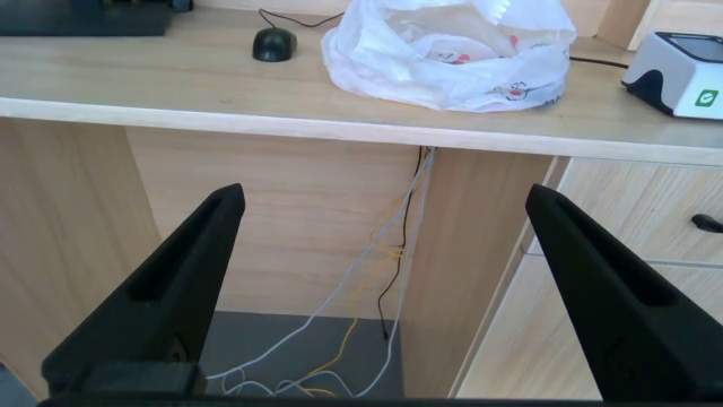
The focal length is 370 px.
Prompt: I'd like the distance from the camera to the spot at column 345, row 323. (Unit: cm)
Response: 119.6 cm

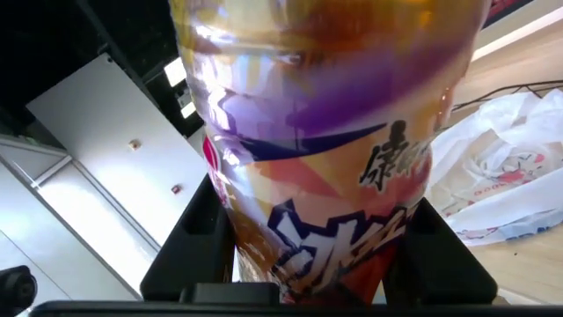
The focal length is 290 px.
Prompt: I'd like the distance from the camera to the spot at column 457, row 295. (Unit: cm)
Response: 6.5 cm

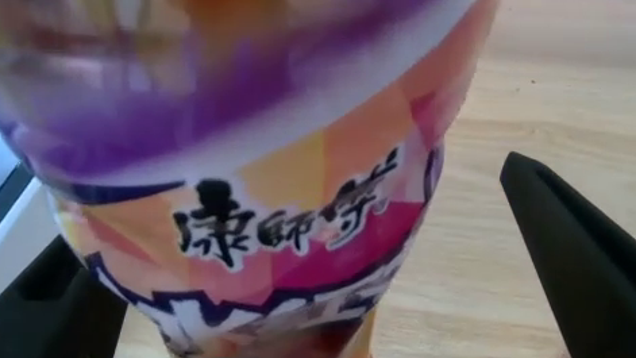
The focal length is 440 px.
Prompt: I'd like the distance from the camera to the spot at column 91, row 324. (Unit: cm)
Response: 7.8 cm

